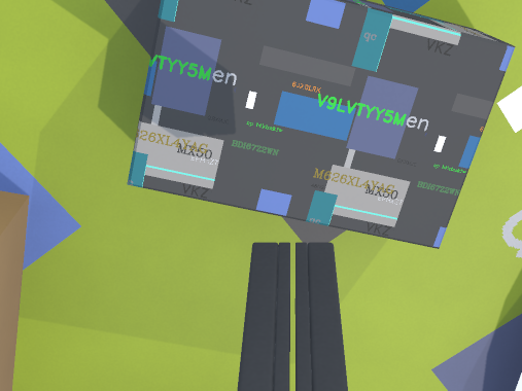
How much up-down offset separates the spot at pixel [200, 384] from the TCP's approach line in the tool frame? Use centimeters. 9.3 down
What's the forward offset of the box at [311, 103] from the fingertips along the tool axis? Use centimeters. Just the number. 5.1
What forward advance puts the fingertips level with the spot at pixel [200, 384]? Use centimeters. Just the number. 6.8
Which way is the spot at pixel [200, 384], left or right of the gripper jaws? left
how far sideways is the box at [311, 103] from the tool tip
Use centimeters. 0.4 right
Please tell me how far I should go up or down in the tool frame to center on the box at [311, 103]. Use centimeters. 1.7 up
